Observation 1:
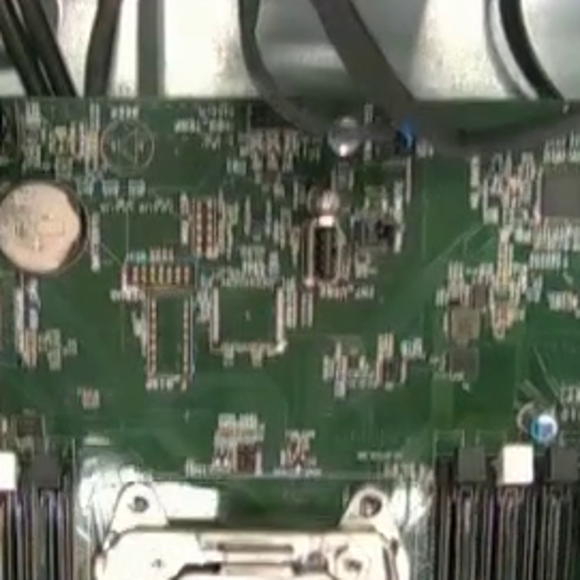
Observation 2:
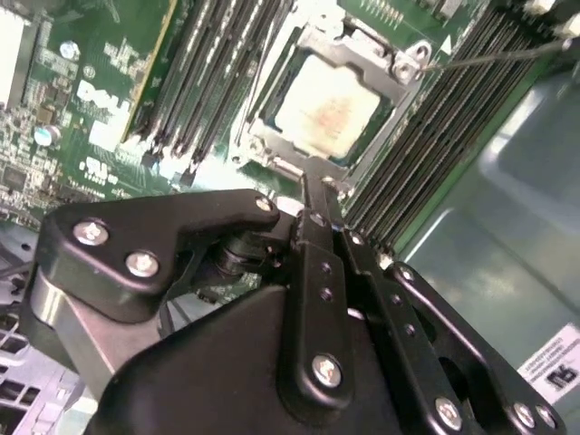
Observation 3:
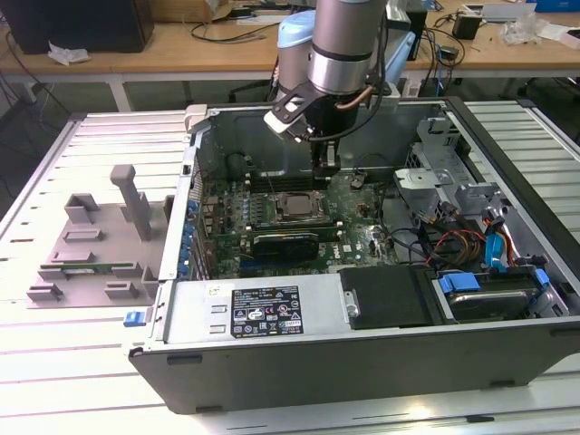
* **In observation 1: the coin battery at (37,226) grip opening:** 0.022 m
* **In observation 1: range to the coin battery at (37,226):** 0.195 m
